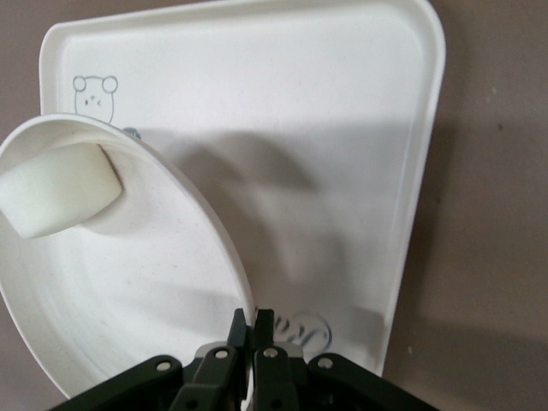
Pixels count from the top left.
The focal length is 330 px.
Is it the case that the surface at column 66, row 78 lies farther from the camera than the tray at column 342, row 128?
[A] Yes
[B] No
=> A
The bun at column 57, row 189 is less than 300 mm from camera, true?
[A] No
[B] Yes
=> B
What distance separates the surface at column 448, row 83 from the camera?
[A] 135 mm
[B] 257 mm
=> A
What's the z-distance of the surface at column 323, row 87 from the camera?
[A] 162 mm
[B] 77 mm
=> A
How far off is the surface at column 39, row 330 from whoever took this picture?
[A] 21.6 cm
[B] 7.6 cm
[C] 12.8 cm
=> A
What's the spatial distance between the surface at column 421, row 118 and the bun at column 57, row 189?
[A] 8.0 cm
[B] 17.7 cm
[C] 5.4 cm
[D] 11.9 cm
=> B
